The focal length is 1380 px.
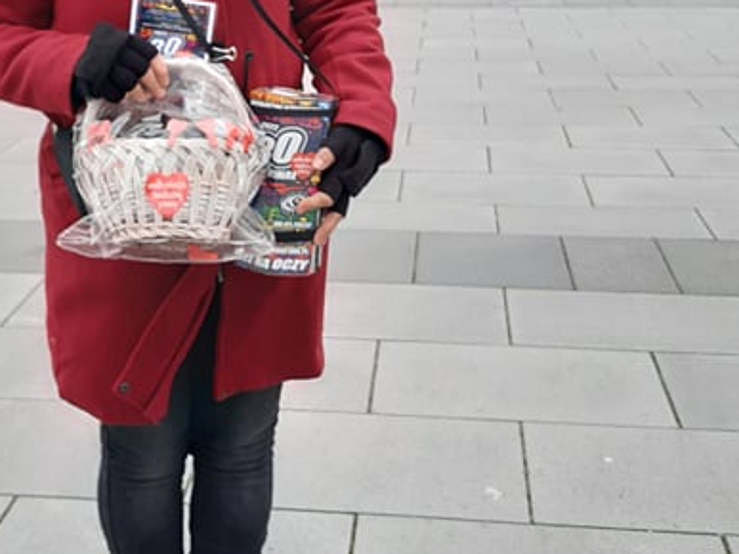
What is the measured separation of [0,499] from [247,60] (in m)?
1.62

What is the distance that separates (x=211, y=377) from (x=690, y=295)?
9.60ft

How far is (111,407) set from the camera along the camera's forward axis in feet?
7.25

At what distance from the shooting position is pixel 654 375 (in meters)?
4.17

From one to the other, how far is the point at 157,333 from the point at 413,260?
314 cm

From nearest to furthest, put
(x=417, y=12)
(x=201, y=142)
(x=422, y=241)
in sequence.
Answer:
(x=201, y=142) < (x=422, y=241) < (x=417, y=12)

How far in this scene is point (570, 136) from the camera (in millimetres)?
7415

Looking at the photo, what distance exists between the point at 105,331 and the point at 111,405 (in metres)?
0.12

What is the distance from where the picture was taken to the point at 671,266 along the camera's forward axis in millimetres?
5199

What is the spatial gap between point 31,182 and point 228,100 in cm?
463

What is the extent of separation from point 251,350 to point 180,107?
481mm

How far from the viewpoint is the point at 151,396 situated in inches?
86.3

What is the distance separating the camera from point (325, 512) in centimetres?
330

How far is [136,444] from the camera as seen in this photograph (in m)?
2.29

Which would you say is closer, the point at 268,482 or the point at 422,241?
the point at 268,482

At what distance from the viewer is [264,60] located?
215 cm

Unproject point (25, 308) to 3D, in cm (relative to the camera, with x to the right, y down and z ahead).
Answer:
(-117, 11, 465)

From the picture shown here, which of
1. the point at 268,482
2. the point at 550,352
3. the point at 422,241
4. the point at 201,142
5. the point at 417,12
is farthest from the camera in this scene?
the point at 417,12

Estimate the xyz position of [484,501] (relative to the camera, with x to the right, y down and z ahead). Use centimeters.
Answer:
(26, 52, 337)

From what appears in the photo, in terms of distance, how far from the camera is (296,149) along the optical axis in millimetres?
2037

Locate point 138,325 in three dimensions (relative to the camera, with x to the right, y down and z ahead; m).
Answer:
(-0.37, 0.08, 2.18)

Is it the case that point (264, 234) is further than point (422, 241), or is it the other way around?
point (422, 241)

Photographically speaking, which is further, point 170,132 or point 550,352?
point 550,352
